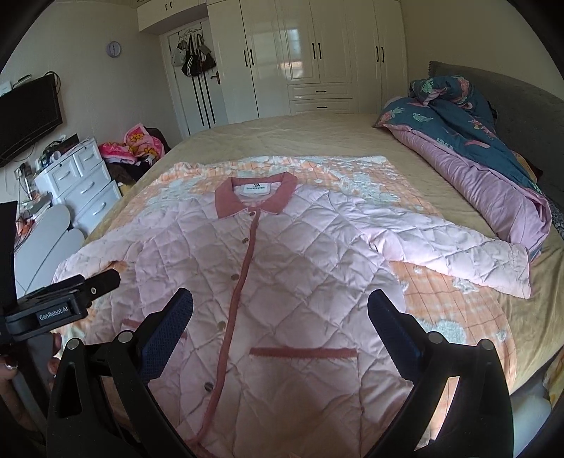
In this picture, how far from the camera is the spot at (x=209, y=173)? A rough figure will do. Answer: 79 cm.
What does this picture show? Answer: It shows a bedroom seen from a gripper camera, with a garment spread out on a bed, cabinets at the back and a TV on the left wall.
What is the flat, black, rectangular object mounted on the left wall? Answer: It is a television.
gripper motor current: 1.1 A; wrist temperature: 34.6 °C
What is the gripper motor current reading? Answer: The gripper motor current is 1.1 A.
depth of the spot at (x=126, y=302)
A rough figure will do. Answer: 33 cm.
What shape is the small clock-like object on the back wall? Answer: Round
